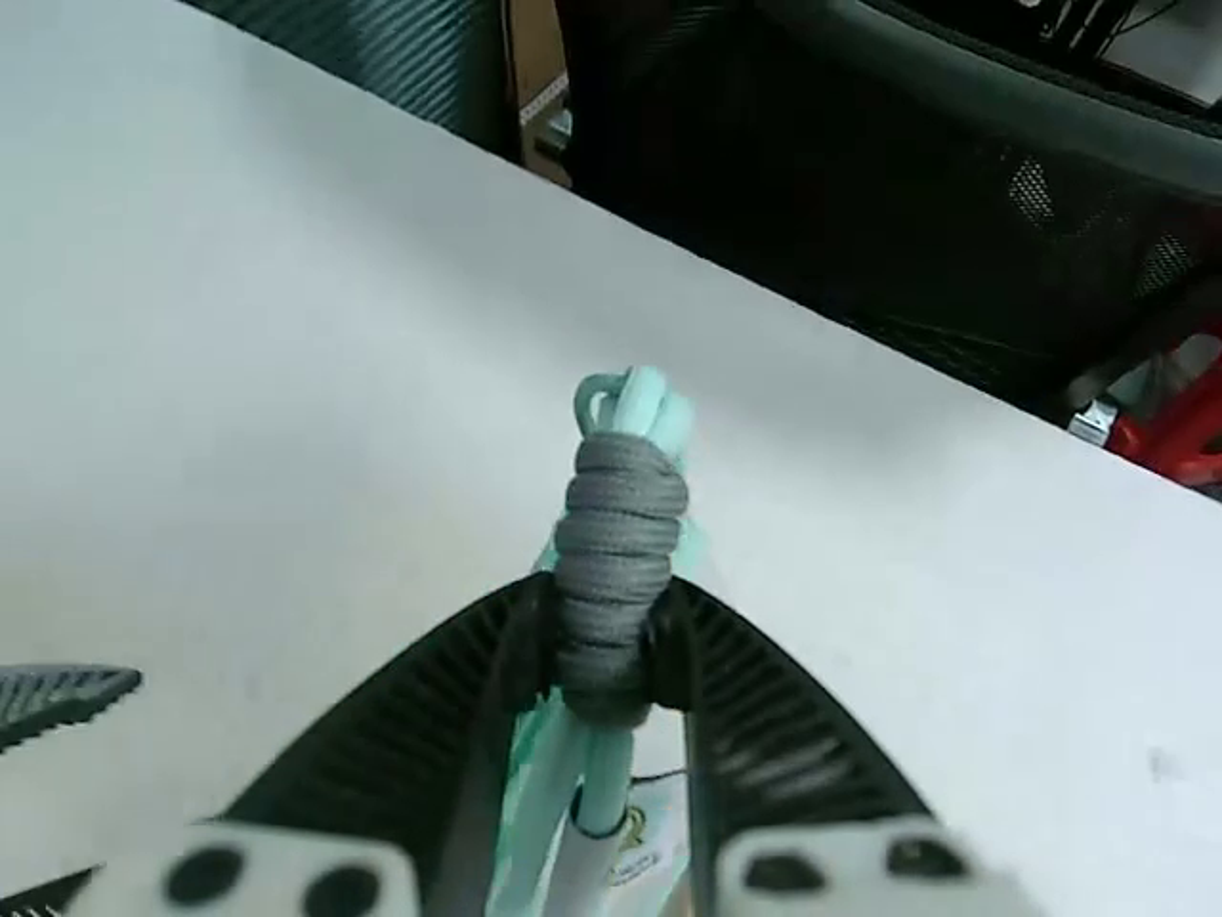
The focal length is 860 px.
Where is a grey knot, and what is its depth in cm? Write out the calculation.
Location: (625, 501)
Opposite edges: (556, 569), (663, 589)
Size in pixels = √((663 - 556)² + (589 - 569)²) = 109 px
Actual size ≈ 1.7 cm
Distance = focal length · actual size / size in pixels = 860 · 1.7 / 109 = 13.4 cm
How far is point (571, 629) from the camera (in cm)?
12.7
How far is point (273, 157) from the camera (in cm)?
51.1
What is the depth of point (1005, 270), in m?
0.513
